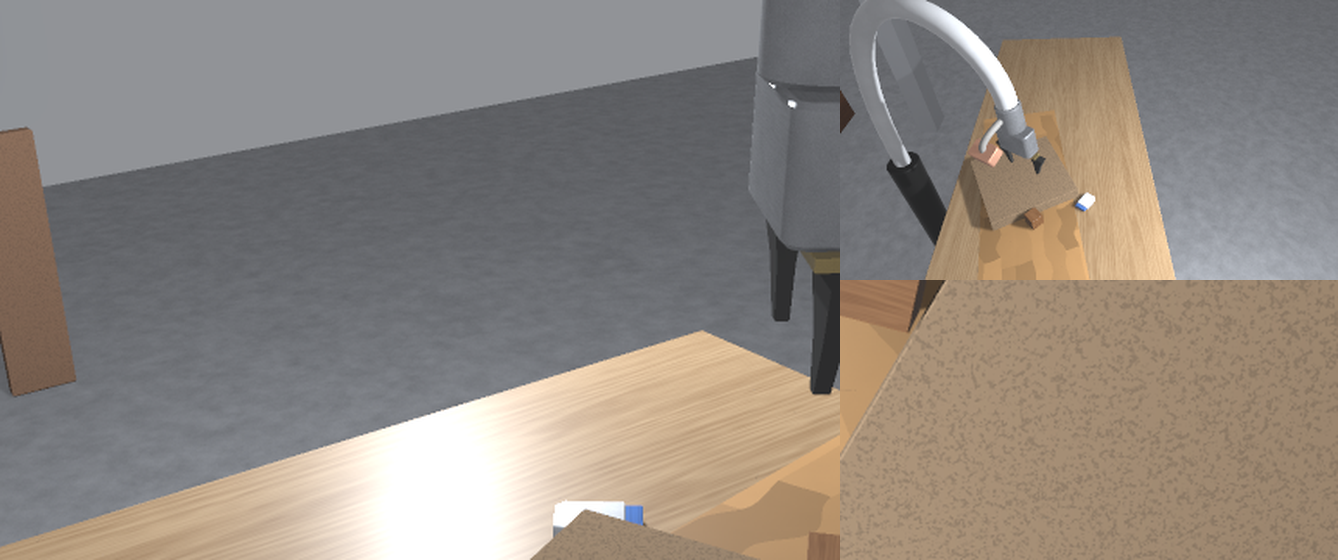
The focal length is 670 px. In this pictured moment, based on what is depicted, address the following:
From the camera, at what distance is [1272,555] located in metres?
0.268

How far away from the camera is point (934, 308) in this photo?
0.216 metres

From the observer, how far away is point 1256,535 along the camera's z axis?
264 millimetres

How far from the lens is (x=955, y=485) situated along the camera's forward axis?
0.242 meters
